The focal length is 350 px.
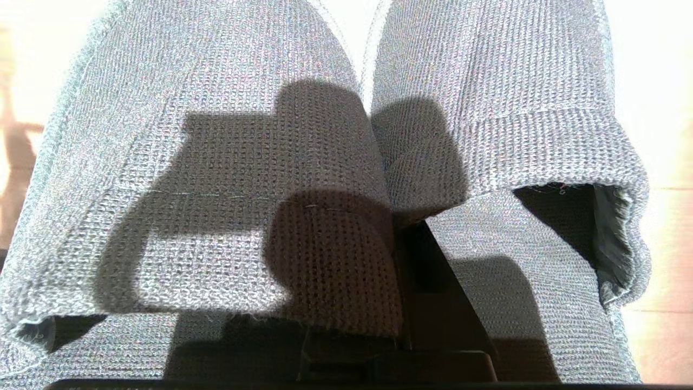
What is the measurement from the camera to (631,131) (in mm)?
518

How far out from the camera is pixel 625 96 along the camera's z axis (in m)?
0.513

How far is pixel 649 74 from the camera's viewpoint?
50.9 centimetres

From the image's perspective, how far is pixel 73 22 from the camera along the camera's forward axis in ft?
1.618

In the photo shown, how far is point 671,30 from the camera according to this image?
501 millimetres

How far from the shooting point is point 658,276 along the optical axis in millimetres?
546

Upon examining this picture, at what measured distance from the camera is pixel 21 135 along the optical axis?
0.512 metres

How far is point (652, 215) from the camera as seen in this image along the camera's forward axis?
53.4 cm

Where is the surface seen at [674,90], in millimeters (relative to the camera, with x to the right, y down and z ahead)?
(484, -153, 512)

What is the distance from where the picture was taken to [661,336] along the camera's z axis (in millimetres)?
559
